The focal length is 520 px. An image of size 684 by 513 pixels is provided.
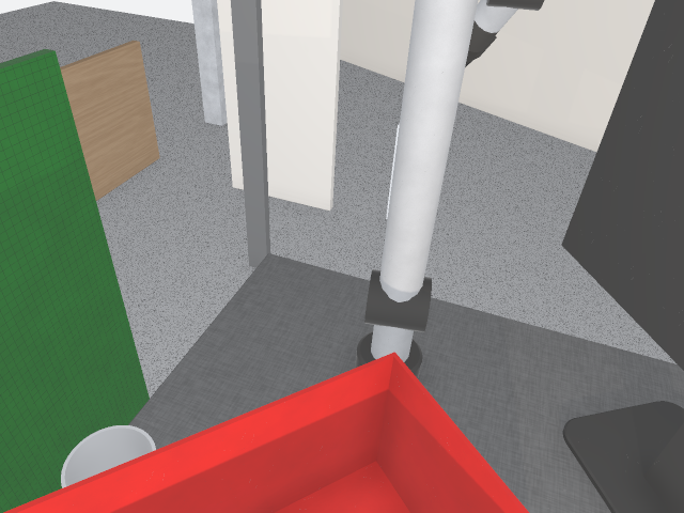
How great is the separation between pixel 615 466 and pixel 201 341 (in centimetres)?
51.3

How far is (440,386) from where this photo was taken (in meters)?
0.65

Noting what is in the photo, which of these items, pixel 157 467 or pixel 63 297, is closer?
pixel 157 467

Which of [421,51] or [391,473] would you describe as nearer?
[421,51]

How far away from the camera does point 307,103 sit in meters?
2.13

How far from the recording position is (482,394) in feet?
2.12

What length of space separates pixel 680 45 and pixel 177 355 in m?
1.54

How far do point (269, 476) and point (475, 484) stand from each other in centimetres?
18.3

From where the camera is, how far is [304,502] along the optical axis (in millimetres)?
522

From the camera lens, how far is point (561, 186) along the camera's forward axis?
8.890 feet

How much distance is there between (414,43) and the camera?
1.358 feet

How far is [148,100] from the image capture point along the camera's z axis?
251.5 centimetres

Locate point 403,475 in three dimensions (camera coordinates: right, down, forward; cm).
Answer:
(6.0, 21.5, 51.1)

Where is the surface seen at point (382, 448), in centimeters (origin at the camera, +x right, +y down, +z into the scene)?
(4.2, 19.9, 54.0)

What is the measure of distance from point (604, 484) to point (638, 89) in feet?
1.37

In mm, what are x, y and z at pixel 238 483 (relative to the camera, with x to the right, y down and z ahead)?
(-90, 197, 451)

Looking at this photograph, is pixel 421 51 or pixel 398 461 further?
pixel 398 461

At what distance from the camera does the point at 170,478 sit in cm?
39.8

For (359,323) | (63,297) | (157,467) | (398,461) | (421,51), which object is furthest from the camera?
(63,297)

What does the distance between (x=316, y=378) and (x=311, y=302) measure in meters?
0.14

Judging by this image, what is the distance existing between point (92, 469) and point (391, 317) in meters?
0.32

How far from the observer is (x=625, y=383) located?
67.3 centimetres

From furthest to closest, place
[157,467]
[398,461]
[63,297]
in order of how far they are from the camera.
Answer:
[63,297] > [398,461] > [157,467]
